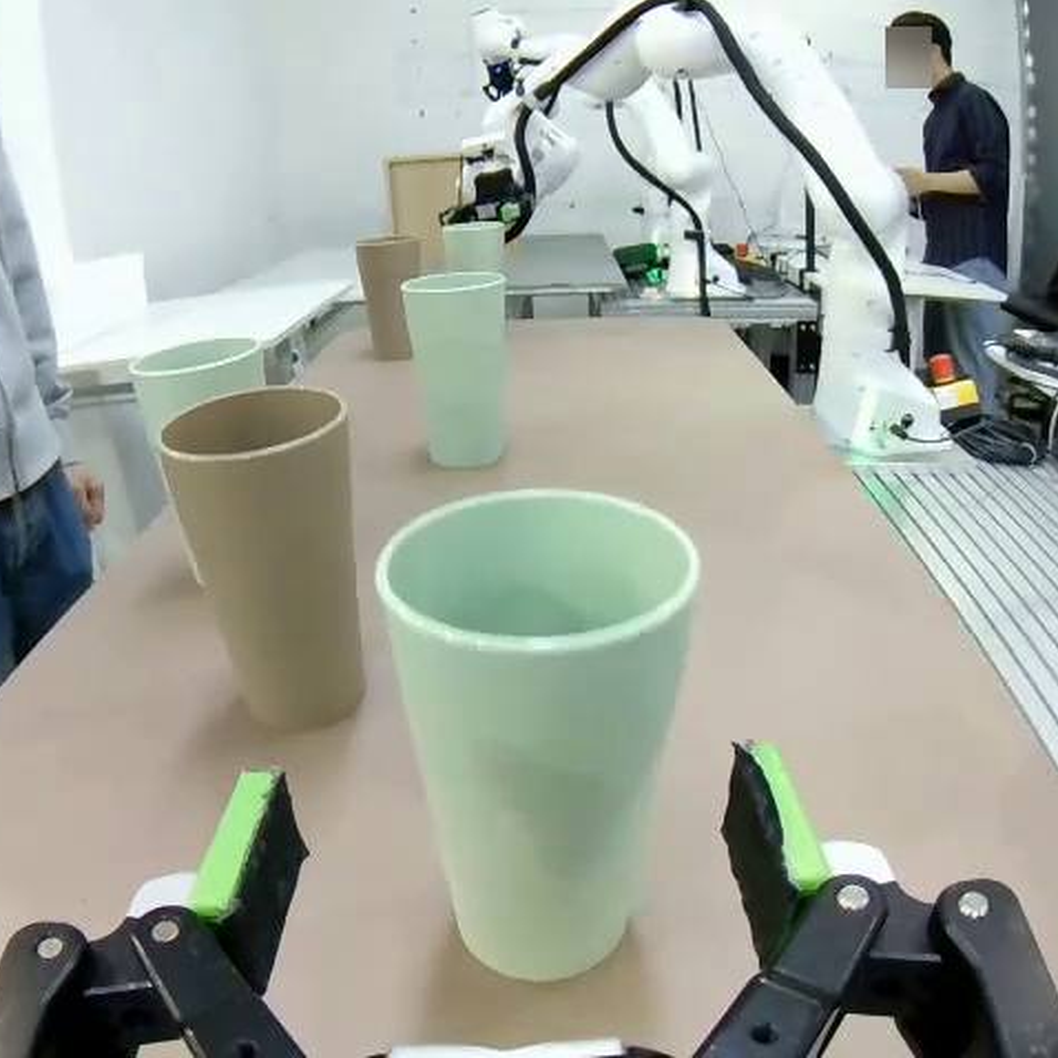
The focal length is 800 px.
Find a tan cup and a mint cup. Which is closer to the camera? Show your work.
Tan cup: pixel (257, 461), depth: about 31.7 cm
Mint cup: pixel (538, 605), depth: about 25.8 cm
Compare the depths: 25.8 < 31.7
Closer: mint cup
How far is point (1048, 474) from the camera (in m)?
0.896
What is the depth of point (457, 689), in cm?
19.1
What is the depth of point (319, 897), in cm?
30.5
